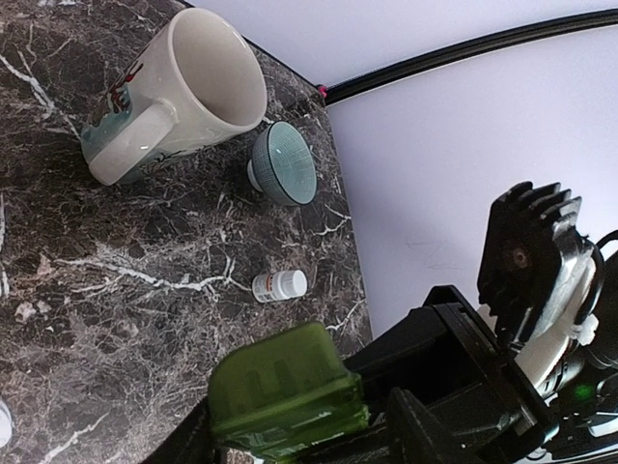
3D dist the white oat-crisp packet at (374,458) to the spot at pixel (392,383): White oat-crisp packet not found.
closest between the spot at pixel (271,143) and the mug at (183,92): The mug at (183,92).
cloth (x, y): Not in the image.
